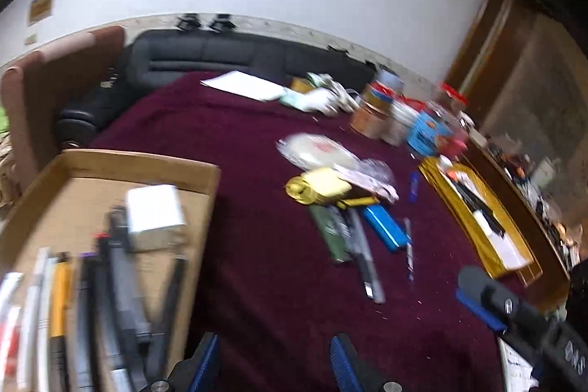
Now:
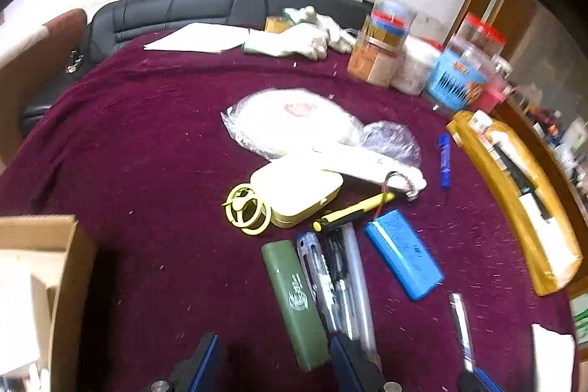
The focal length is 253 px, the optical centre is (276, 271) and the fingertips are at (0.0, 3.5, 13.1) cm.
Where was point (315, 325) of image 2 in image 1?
[341, 242]
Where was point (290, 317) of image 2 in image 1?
[328, 237]
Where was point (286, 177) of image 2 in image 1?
[322, 177]
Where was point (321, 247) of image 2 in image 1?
[341, 214]
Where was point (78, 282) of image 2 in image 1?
[212, 203]
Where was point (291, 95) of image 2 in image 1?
[317, 138]
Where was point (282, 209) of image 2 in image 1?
[320, 192]
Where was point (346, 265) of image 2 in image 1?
[354, 226]
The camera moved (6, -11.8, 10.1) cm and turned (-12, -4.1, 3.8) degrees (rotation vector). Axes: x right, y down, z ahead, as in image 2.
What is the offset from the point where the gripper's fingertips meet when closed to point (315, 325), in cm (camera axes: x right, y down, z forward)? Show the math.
Match in image 1: (341, 242)
Lens distortion: small
Without the rotation = (341, 242) rotated by (12, 4.1, -3.8) degrees = (361, 180)
Parallax in y = 180 - 325 = -145 px
Pixels from centre = 180 - 271 = -91 px
Depth = (focal length * move down - pixels from centre * move ahead) / parallax = (253 * (-11.8) - (-91) * 10.1) / (-145) = (-2985.4 - (-919.1)) / (-145) = -2066.3 / (-145) = 14.3 cm
Right of the camera = (x - centre x) * depth / focal length = (315 - 276) * 14.3 / 253 = 2.2 cm
Down from the camera = (y - centre y) * depth / focal length = (325 - 271) * 14.3 / 253 = 3.1 cm
Offset = (right, down, depth) - fingertips = (2.2, 3.1, 14.3) - (0.0, 3.5, 13.1) = (2.2, -0.4, 1.2) cm
Is that point where the fingertips would close? maybe
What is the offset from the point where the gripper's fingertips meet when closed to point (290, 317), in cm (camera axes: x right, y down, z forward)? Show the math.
Match in image 1: (328, 237)
Lens distortion: small
Without the rotation = (328, 237) rotated by (12, 4.1, -3.8) degrees = (346, 175)
Parallax in y = 175 - 317 = -142 px
Pixels from centre = 175 - 271 = -96 px
Depth = (focal length * move down - pixels from centre * move ahead) / parallax = (253 * (-11.8) - (-96) * 10.1) / (-142) = (-2985.4 - (-969.6)) / (-142) = -2015.8 / (-142) = 14.2 cm
Right of the camera = (x - centre x) * depth / focal length = (290 - 276) * 14.2 / 253 = 0.8 cm
Down from the camera = (y - centre y) * depth / focal length = (317 - 271) * 14.2 / 253 = 2.6 cm
Offset = (right, down, depth) - fingertips = (0.8, 2.6, 14.2) - (0.0, 3.5, 13.1) = (0.8, -0.9, 1.1) cm
Is that point where the fingertips would close? maybe
